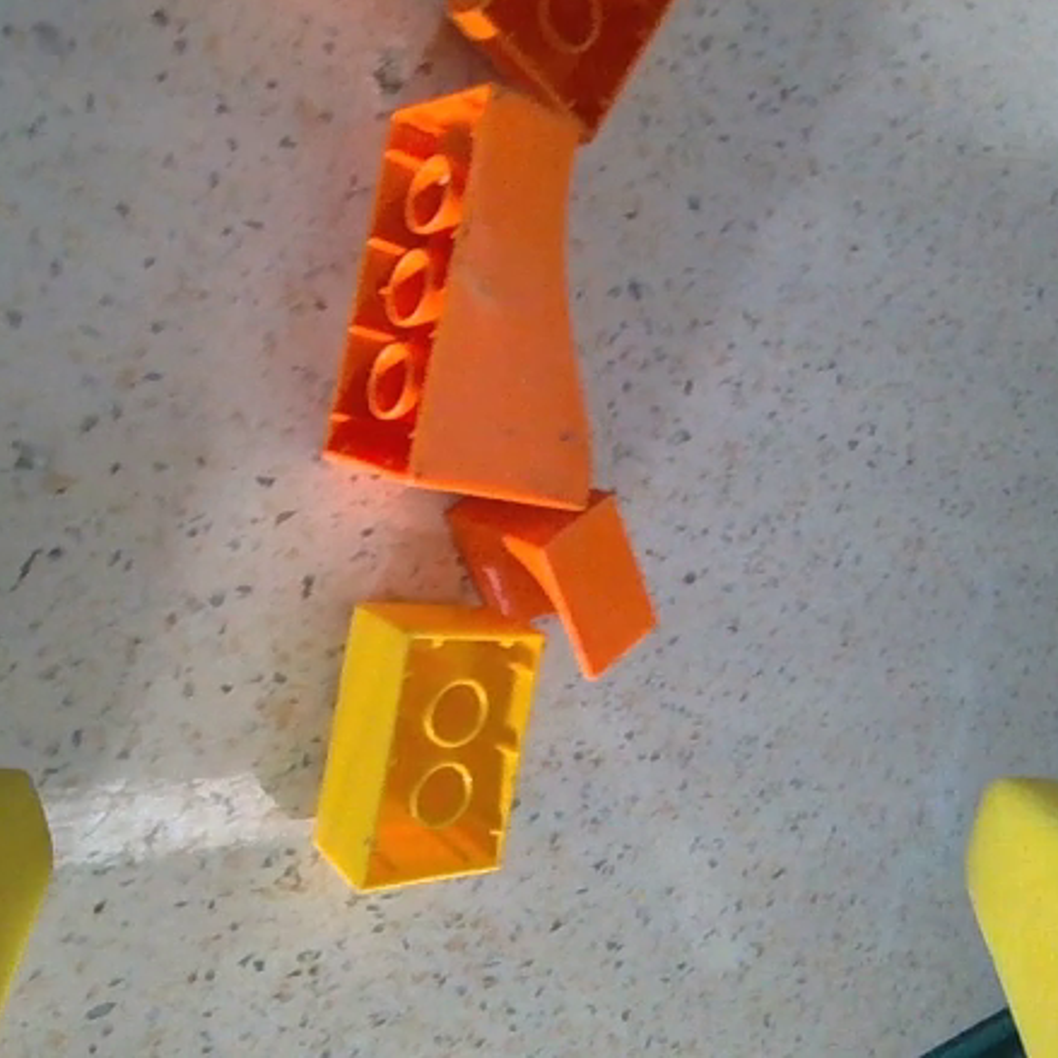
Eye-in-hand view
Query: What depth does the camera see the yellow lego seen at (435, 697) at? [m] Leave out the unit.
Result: 0.169
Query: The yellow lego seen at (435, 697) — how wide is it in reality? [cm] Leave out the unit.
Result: 3.5
